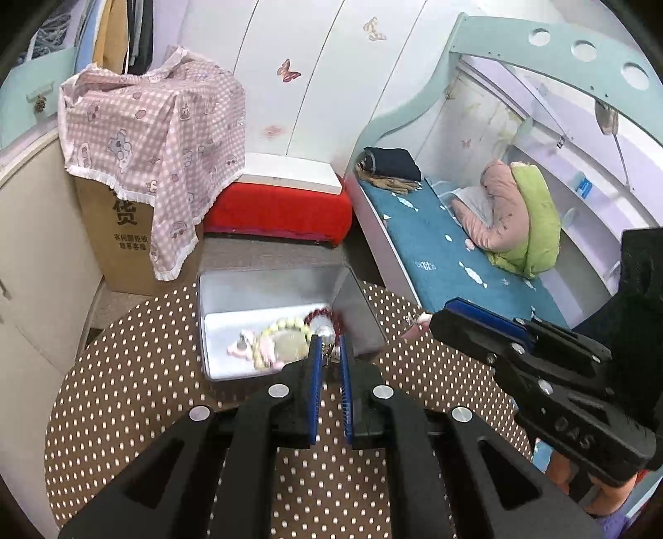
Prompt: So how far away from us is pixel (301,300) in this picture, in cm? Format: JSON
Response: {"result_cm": 26.0}

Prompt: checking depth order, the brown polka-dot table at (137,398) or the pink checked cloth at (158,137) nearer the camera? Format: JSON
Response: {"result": "brown polka-dot table"}

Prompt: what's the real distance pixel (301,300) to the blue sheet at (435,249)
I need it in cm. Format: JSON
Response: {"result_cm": 94.4}

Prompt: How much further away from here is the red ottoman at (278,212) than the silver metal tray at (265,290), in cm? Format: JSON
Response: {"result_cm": 99.3}

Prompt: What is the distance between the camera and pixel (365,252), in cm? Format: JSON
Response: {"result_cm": 159.2}

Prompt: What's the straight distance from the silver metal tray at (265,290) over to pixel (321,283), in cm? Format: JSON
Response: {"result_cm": 5.4}

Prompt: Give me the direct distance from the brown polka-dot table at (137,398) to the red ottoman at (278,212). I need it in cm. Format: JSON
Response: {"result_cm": 115.6}

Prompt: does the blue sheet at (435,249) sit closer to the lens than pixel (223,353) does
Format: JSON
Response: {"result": false}

